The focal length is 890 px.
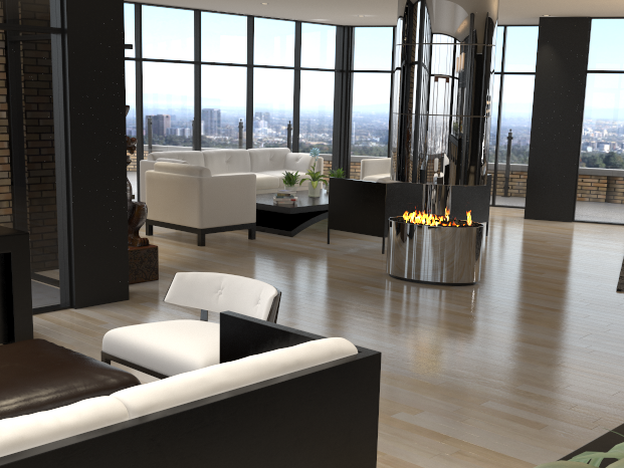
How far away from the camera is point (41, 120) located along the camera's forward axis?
6398 millimetres

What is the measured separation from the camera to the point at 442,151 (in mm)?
7683

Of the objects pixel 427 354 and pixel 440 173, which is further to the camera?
pixel 440 173

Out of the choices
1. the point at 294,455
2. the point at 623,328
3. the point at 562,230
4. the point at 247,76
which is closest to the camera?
the point at 294,455

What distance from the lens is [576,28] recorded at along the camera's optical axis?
39.3 ft

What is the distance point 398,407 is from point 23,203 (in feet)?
10.6

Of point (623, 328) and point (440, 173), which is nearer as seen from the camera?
point (623, 328)

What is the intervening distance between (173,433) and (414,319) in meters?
4.34

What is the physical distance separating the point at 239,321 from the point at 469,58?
4.70 meters

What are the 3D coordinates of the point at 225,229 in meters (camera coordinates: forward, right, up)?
(9.81, -0.95, 0.05)

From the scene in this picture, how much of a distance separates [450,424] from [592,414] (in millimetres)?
811

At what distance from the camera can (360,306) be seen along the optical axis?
6.99 metres

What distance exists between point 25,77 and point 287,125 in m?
7.73

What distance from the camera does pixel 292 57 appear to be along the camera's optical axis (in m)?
13.7

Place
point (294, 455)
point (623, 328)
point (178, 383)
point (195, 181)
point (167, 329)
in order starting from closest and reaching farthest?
1. point (178, 383)
2. point (294, 455)
3. point (167, 329)
4. point (623, 328)
5. point (195, 181)

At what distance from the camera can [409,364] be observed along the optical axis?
18.0 feet

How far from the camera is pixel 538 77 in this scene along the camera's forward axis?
40.1 ft

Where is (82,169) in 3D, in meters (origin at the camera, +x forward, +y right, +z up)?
(6.57, -1.69, 0.48)

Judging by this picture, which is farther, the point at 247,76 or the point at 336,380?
the point at 247,76

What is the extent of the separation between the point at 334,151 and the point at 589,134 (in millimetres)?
4207

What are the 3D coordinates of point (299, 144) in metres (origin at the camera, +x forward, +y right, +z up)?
(14.05, -0.19, 1.41)

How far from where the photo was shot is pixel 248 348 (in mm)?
3494

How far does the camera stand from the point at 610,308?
7.15m
